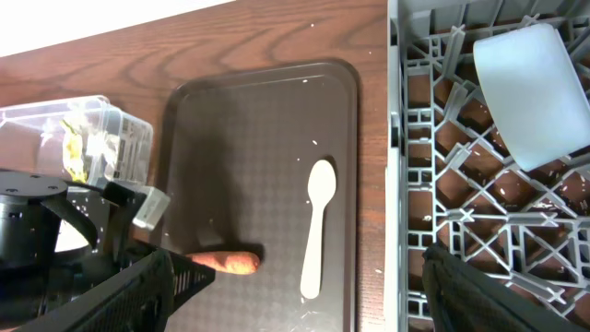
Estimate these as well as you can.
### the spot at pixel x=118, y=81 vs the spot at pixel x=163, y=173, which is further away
The spot at pixel x=118, y=81.

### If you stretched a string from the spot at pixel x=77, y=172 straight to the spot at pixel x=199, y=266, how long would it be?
Approx. 28.9cm.

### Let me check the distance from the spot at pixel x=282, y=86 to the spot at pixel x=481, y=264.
Approx. 31.2cm.

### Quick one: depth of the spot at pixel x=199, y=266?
Approx. 32.8cm.

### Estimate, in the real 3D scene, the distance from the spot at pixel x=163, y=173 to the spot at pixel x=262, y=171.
Approx. 17.0cm.

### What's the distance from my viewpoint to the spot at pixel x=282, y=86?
Approx. 41.5cm.

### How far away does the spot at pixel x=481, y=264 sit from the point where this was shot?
Approx. 29.0cm.

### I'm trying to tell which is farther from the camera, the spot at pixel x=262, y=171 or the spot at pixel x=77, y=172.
The spot at pixel x=77, y=172.

